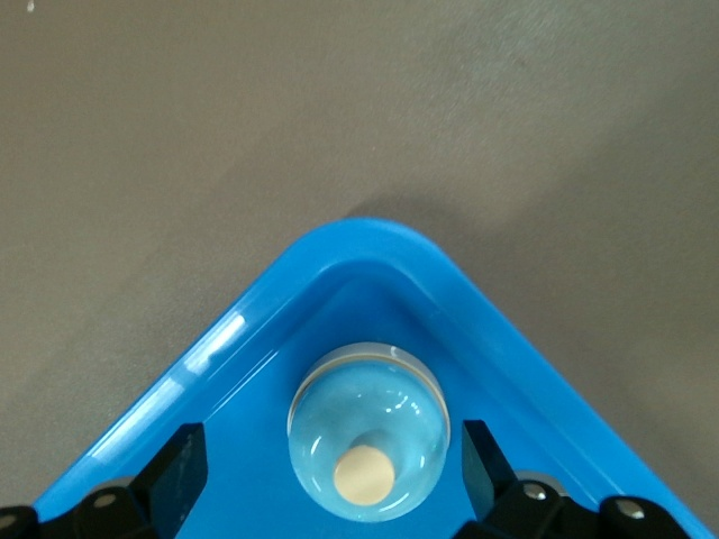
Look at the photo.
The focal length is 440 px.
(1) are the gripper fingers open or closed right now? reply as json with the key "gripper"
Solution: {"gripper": "open"}
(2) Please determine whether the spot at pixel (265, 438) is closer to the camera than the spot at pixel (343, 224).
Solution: no
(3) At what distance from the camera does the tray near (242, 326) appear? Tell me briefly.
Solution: The tray near (242, 326) has a depth from the camera of 146 millimeters.
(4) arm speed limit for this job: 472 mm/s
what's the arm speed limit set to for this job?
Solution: 472 mm/s
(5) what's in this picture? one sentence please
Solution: a blue plastic tray-like piece with a rounded corner sits on a plain greyish-brown surface, holding a shiny pale blue round object with a cream circle on it, with black gripper fingers at the bottom edge.
